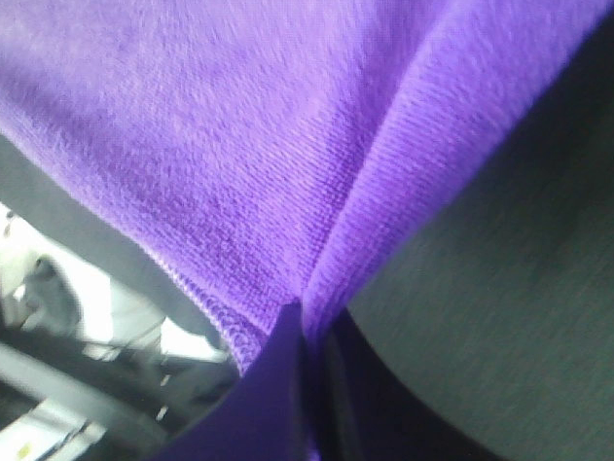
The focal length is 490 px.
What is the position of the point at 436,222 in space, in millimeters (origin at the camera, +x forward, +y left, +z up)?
(189, -50, 3)

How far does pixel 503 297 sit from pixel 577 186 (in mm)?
51

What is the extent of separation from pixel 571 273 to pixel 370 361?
11.4 centimetres

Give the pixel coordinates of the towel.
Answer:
(240,123)

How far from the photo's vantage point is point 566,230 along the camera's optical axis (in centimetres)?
16.5

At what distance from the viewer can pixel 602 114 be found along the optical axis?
145 millimetres

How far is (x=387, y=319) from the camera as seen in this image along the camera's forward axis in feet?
0.732

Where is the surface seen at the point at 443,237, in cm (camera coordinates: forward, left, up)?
(19.0, -5.3, -0.3)

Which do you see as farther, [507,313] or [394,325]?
[394,325]

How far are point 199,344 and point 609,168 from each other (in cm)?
25.1

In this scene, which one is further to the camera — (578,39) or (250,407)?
(578,39)

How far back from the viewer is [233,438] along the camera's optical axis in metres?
0.066

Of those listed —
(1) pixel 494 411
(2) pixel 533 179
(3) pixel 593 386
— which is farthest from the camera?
(1) pixel 494 411

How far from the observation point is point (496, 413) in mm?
212

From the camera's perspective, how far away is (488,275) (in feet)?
0.613

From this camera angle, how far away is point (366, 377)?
83 mm

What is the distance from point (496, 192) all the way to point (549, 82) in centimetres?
4.1

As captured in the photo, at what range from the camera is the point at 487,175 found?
0.170 metres
